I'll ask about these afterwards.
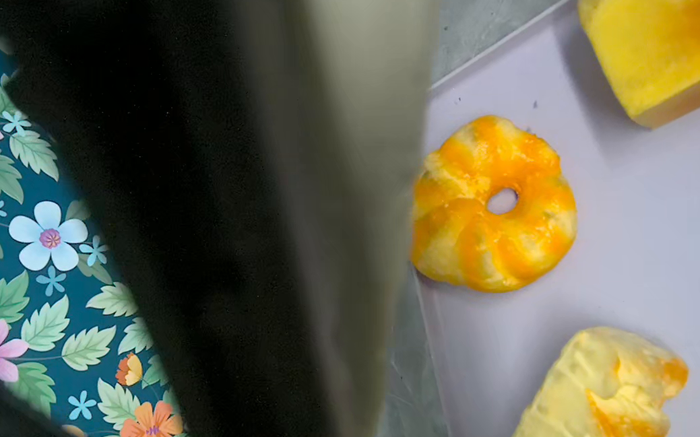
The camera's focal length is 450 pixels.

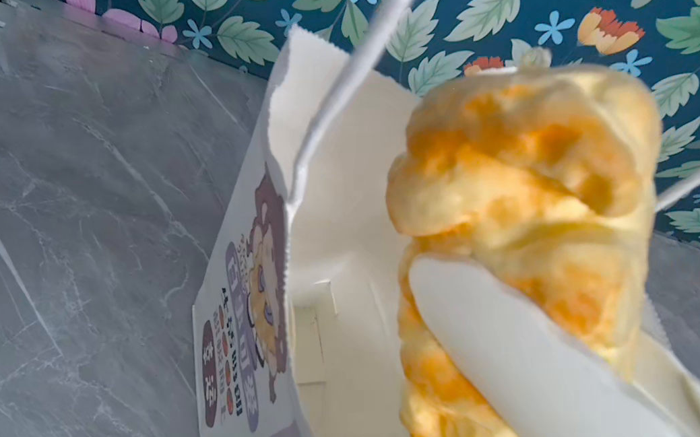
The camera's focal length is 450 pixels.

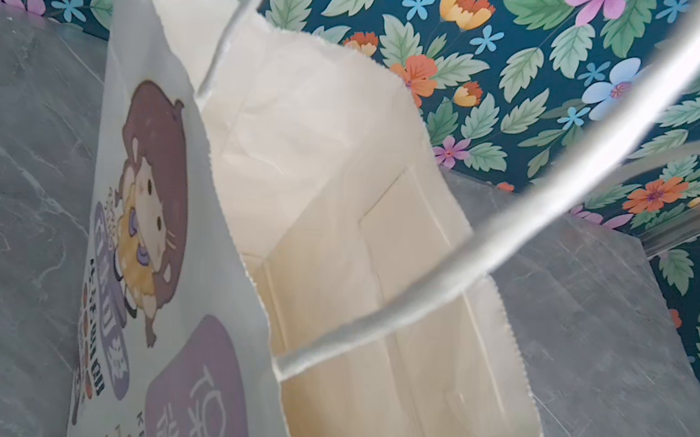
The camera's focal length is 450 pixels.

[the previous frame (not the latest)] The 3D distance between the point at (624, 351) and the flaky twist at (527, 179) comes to 1.6 inches.
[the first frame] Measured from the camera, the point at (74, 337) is 20.6 inches away.
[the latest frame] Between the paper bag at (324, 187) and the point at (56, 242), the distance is 9.5 inches.
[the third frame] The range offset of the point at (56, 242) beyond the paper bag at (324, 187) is 3.6 inches.
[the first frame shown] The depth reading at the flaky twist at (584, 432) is 9.0 inches.
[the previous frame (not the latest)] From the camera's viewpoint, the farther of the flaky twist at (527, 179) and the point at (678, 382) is the point at (678, 382).
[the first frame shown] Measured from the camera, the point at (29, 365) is 18.9 inches away.
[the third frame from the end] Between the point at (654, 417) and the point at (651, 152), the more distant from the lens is the point at (651, 152).
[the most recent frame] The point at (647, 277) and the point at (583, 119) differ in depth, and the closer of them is the point at (583, 119).
